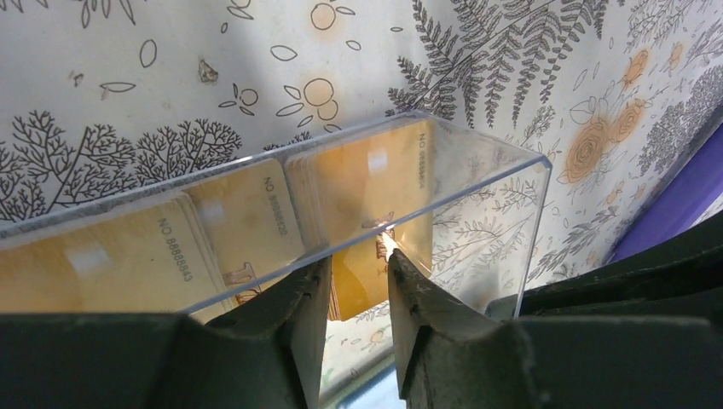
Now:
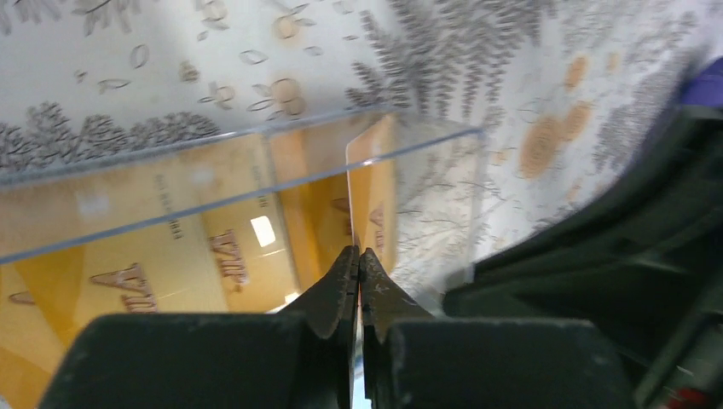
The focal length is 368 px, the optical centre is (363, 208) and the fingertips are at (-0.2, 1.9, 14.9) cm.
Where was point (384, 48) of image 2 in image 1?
[432, 41]
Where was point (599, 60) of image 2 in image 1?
[663, 52]
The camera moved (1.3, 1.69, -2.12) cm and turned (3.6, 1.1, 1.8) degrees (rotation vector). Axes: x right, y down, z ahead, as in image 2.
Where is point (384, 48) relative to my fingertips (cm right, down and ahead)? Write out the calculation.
Match in image 1: (432, 41)
Lens distortion: small
Without the rotation = (432, 41) rotated by (-3.6, -1.1, -1.8) degrees = (418, 67)
Shift in x = 418 − 384 = 34 px
Pixels from centre = 418 − 363 = 55 px
Depth = (focal length × move right − pixels from centre × move ahead) / shift = (368 × 1.3 − 55 × (-2.12)) / 34 = (478.4 − (-116.6)) / 34 = 595 / 34 = 17.5 cm
Right of the camera = (x − centre x) × depth / focal length = (384 − 363) × 17.5 / 368 = 1.0 cm
Down from the camera = (y − centre y) × depth / focal length = (48 − 208) × 17.5 / 368 = -7.6 cm
Offset = (right, down, depth) − fingertips = (1.0, -7.6, 17.5) − (-0.2, 1.9, 14.9) = (1.2, -9.5, 2.6) cm
Between the fingers? no
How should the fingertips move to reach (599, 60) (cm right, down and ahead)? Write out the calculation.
Match in image 1: (663, 52)
Lens distortion: small
Without the rotation = (663, 52) rotated by (-3.6, -1.1, -1.8) degrees = (640, 72)
Shift in x = 640 − 599 = 41 px
Pixels from centre = 640 − 363 = 277 px
Depth = (focal length × move right − pixels from centre × move ahead) / shift = (368 × 1.3 − 277 × (-2.12)) / 41 = (478.4 − (-587.24)) / 41 = 1065.64 / 41 = 26.0 cm
Right of the camera ≈ 17.0 cm
Down from the camera ≈ -10.6 cm
Offset = (right, down, depth) − fingertips = (17.0, -10.6, 26.0) − (-0.2, 1.9, 14.9) = (17.2, -12.5, 11.1) cm
Between the fingers? no
